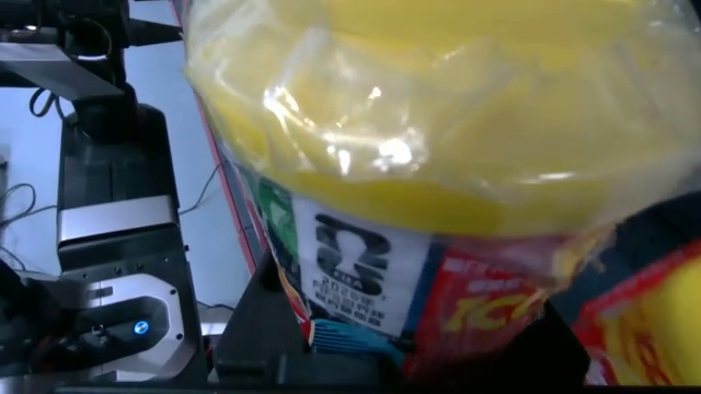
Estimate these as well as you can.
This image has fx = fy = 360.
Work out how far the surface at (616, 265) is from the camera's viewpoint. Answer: approx. 36.4 cm
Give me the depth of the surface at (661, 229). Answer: approx. 33.9 cm
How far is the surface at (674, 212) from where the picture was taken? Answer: approx. 33.0 cm
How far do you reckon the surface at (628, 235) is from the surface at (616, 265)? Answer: approx. 3.2 cm
